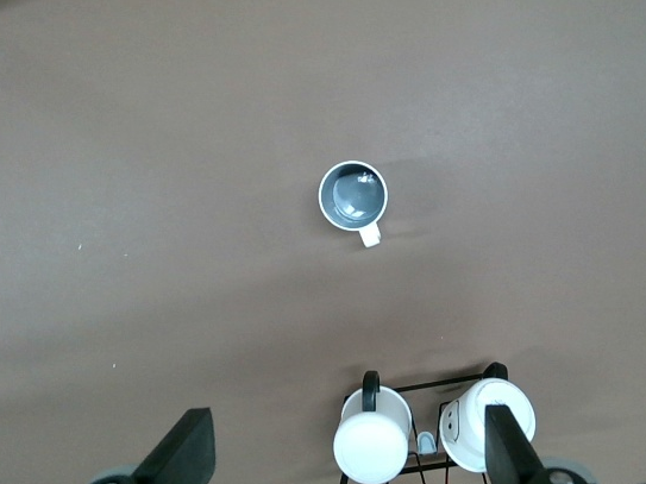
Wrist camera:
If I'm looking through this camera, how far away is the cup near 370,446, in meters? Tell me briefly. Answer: The camera is separated from the cup near 370,446 by 0.528 m.
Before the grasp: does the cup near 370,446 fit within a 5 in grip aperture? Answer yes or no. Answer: Yes
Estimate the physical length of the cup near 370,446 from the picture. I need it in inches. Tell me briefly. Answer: The true length of the cup near 370,446, not its pixel size, is 4.6 in.
